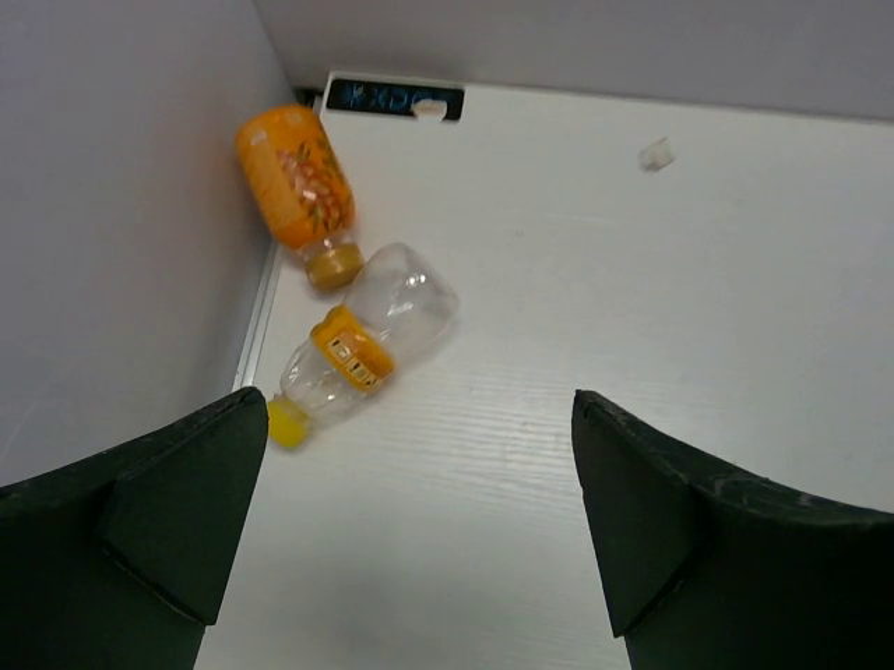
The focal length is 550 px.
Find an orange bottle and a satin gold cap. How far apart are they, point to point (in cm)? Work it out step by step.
Orange bottle: pixel (299, 187), depth ~ 35.2 cm
Satin gold cap: pixel (330, 271), depth ~ 36.4 cm
Difference in the image plane ~ 5.5 cm
Depth difference = 36.4 - 35.2 = 1.2 cm
Straight-line distance = sqrt(difference in the image plane**2 + depth difference**2) = sqrt(5.5**2 + 1.2**2) = 5.6 cm
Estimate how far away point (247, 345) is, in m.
0.40
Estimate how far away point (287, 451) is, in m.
0.36
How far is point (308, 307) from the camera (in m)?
0.39
